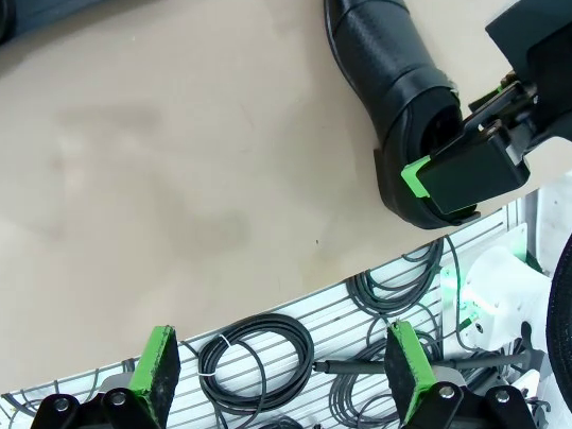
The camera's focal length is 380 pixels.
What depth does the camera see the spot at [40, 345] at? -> 0.312 metres
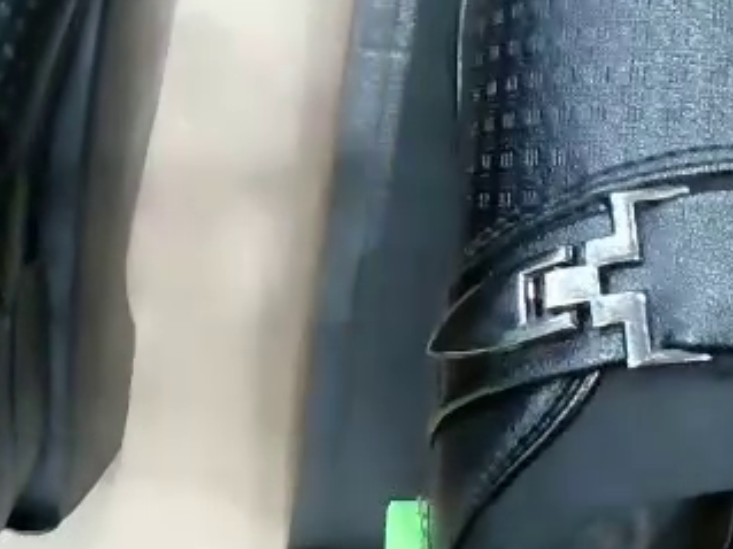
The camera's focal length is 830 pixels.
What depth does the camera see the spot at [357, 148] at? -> 0.198 metres
